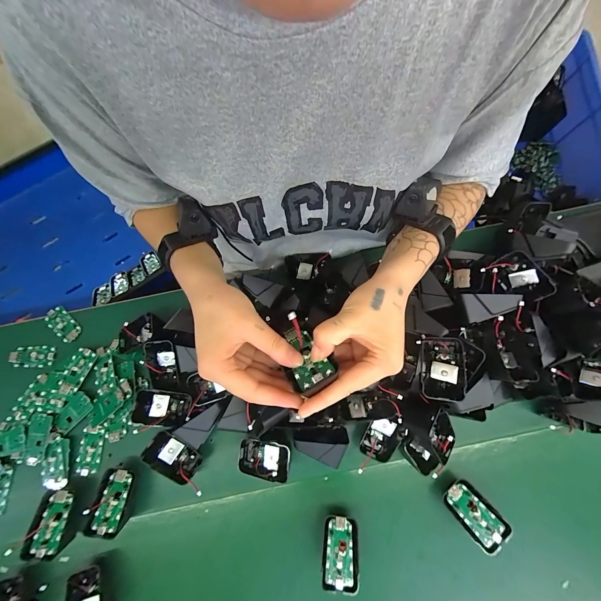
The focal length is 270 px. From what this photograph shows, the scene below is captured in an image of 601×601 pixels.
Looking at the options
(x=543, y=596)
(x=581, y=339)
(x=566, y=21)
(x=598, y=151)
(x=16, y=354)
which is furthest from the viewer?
(x=598, y=151)

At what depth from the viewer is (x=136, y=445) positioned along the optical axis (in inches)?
15.05

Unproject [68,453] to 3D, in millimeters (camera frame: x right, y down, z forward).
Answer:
(-319, 210, 374)

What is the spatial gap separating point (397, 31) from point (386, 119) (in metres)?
0.048

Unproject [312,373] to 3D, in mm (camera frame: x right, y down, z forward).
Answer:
(10, 62, 230)

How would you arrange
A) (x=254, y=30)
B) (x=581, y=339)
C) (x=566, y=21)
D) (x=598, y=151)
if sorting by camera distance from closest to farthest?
(x=254, y=30) < (x=566, y=21) < (x=581, y=339) < (x=598, y=151)

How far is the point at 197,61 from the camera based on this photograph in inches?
6.57

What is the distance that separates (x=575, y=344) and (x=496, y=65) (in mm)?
299

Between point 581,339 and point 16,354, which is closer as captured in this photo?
point 581,339

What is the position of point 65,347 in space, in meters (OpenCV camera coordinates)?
(-0.354, 0.071, 0.409)

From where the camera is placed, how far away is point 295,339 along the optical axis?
0.259m

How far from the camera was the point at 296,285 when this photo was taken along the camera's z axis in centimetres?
39.5

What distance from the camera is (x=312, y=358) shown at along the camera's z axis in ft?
0.773

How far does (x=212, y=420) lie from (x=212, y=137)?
31.7 centimetres

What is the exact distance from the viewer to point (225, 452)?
38.4 cm

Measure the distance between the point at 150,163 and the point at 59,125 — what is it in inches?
3.29

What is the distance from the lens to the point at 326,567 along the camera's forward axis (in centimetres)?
32.5

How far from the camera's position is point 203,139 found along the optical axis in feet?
0.685

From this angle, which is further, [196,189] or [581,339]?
[581,339]

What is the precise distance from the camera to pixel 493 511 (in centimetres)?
33.0

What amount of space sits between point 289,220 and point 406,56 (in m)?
0.155

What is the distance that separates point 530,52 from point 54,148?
107.6cm
